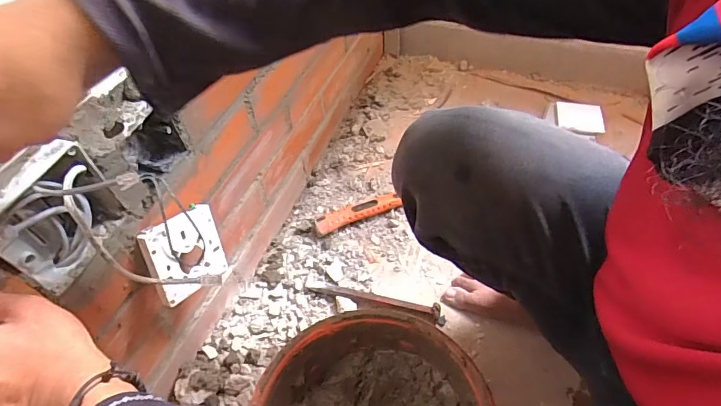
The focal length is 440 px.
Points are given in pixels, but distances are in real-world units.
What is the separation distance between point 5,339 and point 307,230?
0.514 meters

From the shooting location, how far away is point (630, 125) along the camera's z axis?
3.038ft

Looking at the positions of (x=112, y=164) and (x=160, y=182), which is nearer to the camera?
(x=112, y=164)

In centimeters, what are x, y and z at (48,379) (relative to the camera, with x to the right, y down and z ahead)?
(-19.3, 10.9, 27.3)

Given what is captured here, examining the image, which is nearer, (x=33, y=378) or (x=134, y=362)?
(x=33, y=378)

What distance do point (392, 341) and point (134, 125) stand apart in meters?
0.363

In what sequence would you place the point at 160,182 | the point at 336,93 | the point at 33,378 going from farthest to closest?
the point at 336,93 > the point at 160,182 > the point at 33,378

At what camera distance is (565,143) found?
0.383 m

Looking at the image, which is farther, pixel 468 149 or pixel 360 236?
pixel 360 236

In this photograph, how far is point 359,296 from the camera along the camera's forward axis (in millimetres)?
681

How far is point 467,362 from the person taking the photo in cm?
47.1

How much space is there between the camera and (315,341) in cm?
49.9

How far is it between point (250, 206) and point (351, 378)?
0.305m

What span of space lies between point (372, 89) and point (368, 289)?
513mm

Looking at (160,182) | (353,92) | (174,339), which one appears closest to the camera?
(160,182)

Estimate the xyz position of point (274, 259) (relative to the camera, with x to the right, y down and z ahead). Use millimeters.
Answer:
(-144, 94, 736)

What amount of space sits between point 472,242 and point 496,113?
113 mm

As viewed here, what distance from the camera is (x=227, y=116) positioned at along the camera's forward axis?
1.848ft

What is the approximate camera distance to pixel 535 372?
2.043ft

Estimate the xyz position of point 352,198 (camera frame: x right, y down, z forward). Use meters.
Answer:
(-0.015, -0.009, 0.824)

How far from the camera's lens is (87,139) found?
0.398 meters

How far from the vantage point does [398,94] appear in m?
1.016

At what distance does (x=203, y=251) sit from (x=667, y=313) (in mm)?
447
